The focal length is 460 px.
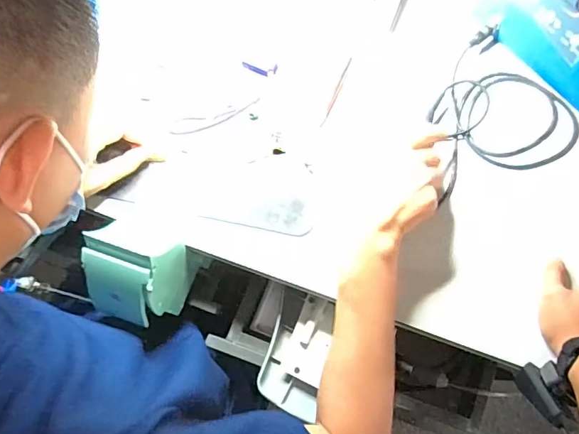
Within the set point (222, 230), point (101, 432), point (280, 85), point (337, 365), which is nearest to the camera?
point (101, 432)

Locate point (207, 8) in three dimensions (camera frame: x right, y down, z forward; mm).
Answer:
(-108, -279, 657)

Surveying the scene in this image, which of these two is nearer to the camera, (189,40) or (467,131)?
(467,131)

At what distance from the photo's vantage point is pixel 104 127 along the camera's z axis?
1.985ft

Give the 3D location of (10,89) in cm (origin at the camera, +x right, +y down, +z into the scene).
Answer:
(-13.3, -6.0, 24.0)

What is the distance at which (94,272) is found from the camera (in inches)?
19.93

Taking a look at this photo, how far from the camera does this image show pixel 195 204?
57.3 centimetres

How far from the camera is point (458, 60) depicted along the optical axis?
60.3cm

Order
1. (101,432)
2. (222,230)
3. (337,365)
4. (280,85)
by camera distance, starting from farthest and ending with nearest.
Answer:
(280,85) > (222,230) > (337,365) > (101,432)

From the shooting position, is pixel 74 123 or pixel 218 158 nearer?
pixel 74 123

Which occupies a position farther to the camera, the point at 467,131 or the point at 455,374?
the point at 455,374

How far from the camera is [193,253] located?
1.910 ft

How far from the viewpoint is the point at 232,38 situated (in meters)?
0.64

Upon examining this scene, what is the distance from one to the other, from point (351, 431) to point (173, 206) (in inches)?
12.83

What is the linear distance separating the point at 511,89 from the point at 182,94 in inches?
17.01

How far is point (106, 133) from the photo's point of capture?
0.60 m

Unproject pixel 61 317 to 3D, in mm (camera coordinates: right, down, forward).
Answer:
(-218, 98, 460)

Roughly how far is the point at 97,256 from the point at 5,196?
253mm

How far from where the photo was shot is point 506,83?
596 mm

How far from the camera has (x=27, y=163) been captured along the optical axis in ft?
0.82

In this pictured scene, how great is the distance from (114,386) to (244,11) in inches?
19.99

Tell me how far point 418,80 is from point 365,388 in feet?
1.28

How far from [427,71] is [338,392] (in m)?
0.42
